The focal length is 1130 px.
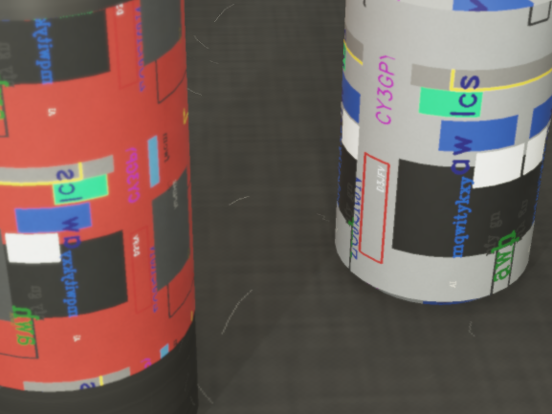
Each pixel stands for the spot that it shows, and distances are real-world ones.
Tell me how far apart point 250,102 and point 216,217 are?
10.2 centimetres

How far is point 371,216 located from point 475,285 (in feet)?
0.15

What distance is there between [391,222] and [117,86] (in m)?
0.15

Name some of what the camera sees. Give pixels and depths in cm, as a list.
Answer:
- jar (448,101): 36.2 cm

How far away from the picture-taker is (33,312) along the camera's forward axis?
29.9 centimetres

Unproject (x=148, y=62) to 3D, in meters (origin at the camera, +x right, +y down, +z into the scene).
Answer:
(-0.031, -0.035, 0.277)

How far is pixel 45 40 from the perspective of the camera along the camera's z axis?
25.8 cm

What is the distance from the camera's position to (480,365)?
385 mm

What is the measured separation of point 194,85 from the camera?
562 millimetres

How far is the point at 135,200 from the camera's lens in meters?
0.29

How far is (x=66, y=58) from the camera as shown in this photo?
0.26m

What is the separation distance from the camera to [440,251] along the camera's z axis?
0.39 meters

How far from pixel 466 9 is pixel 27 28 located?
0.481ft

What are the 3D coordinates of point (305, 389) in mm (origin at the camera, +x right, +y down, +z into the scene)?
(10, 60, 374)

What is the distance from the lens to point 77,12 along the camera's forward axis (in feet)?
0.84
